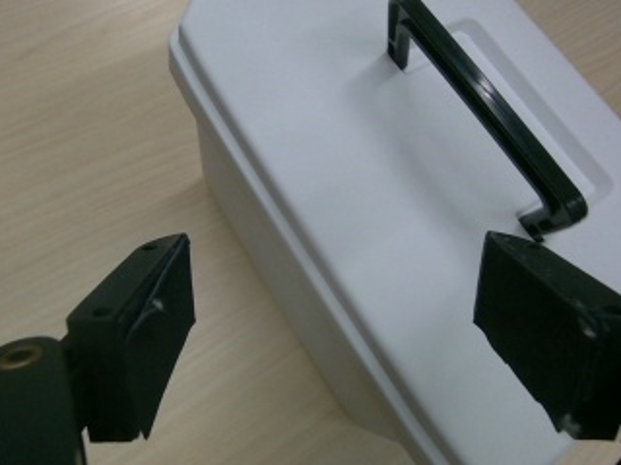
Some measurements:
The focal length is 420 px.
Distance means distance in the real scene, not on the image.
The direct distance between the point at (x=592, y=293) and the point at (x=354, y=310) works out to 91 mm.
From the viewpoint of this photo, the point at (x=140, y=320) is 72 mm away.
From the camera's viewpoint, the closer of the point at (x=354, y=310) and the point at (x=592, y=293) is the point at (x=592, y=293).
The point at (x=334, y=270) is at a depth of 157 mm.
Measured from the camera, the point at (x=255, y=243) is 258 mm away.
